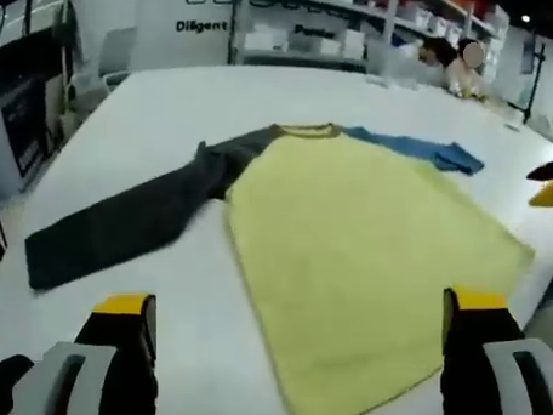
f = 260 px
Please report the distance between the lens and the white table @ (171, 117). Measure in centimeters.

47.5 centimeters.

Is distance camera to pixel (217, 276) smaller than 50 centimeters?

Yep.

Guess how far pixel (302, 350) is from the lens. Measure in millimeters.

167 millimeters.

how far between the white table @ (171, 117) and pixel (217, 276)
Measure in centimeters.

39.1 centimeters.

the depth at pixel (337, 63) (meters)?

2.473 meters.

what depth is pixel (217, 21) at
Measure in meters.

2.030 meters.

